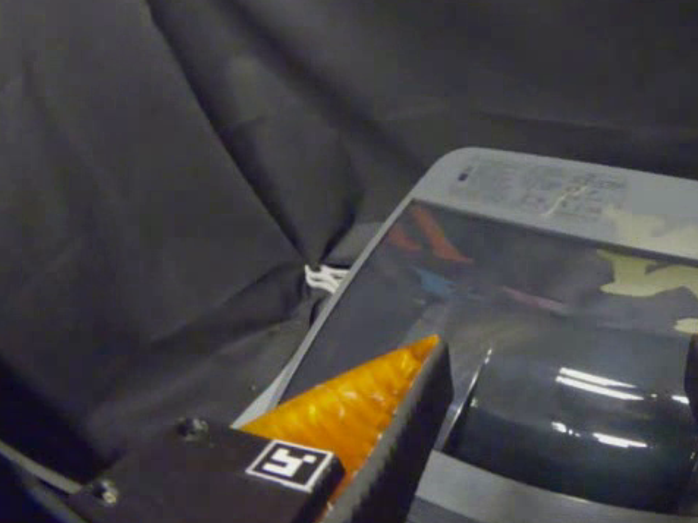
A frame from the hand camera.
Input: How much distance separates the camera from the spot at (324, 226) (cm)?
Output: Around 80.5 cm
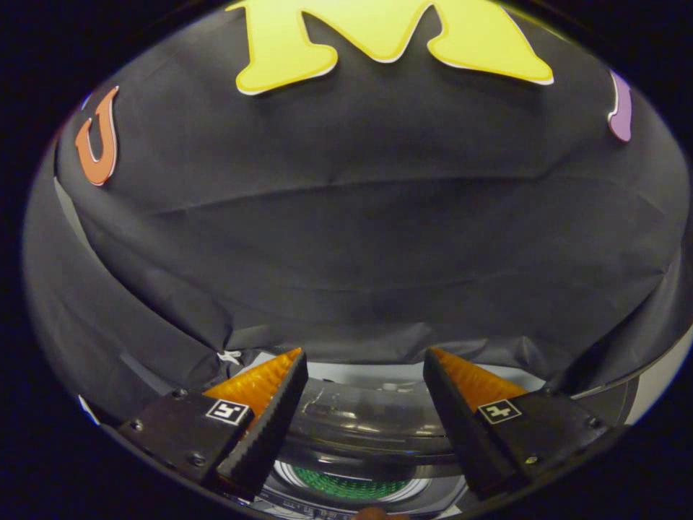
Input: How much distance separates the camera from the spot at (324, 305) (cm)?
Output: Around 58.3 cm
